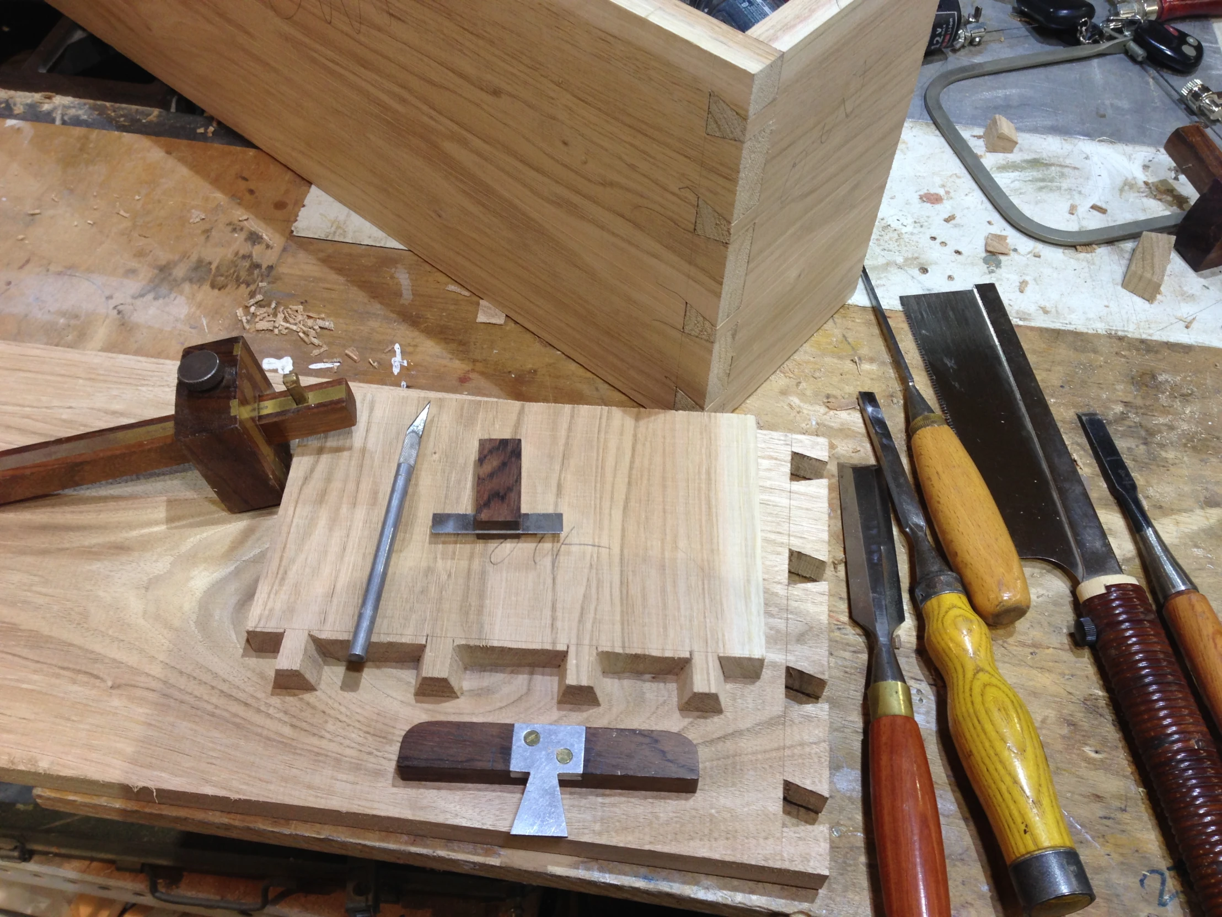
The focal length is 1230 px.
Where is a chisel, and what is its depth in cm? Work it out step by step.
Pixel: (959, 500)
Opposite edges: (862, 268), (1011, 623)
Apparent size = √((1011 - 862)² + (623 - 268)²) = 385 px
Actual size ≈ 21.5 cm
Depth = focal length · actual size / apparent size = 1230 · 21.5 / 385 = 68.7 cm
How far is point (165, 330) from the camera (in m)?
0.796
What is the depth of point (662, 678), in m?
0.619
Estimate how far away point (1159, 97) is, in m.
0.949
